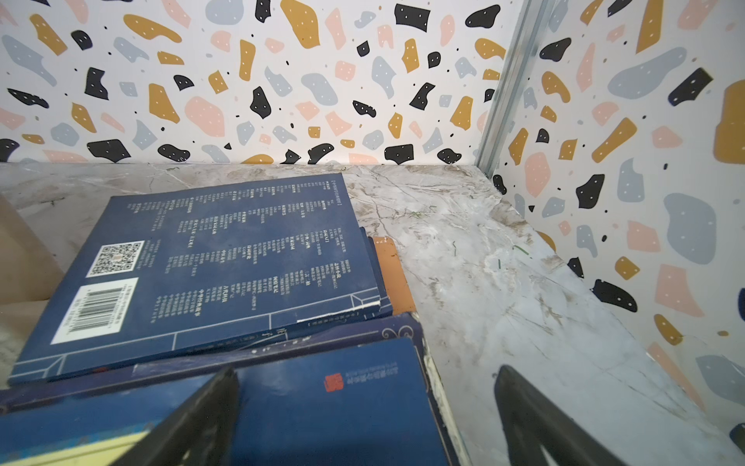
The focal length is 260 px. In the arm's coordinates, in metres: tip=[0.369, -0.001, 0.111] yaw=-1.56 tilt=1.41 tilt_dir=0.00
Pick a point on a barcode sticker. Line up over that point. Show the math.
Barcode sticker: at (95, 310)
Spot straight below the gripper: (366, 399)
Gap right in the image ≈ -0.153 m
Gap up in the image ≈ 0.046 m
Image right, in the arm's axes = (cos(yaw), sin(yaw)) = (cos(-1.56), sin(-1.56)) = (0.011, -1.000)
Image up, in the arm's axes = (-sin(yaw), cos(yaw)) = (1.000, 0.011)
Move = gap right × image right + gap up × image up = -0.153 × (0.011, -1.000) + 0.046 × (1.000, 0.011) = (0.044, 0.154) m
New position = tip + move = (0.369, -0.001) + (0.044, 0.154) = (0.413, 0.153) m
Length of the move = √(0.044² + 0.154²) = 0.160 m
Lined up before moving (within 0.02 m)? 0.160 ≥ 0.02, so no
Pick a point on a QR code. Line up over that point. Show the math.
QR code: at (116, 258)
Spot straight below the gripper: (366, 399)
Gap right in the image ≈ -0.163 m
Gap up in the image ≈ 0.079 m
Image right, in the arm's axes = (cos(yaw), sin(yaw)) = (cos(-1.56), sin(-1.56)) = (0.011, -1.000)
Image up, in the arm's axes = (-sin(yaw), cos(yaw)) = (1.000, 0.011)
Move = gap right × image right + gap up × image up = -0.163 × (0.011, -1.000) + 0.079 × (1.000, 0.011) = (0.077, 0.164) m
New position = tip + move = (0.369, -0.001) + (0.077, 0.164) = (0.446, 0.163) m
Length of the move = √(0.077² + 0.164²) = 0.181 m
Lined up before moving (within 0.02 m)? 0.181 ≥ 0.02, so no
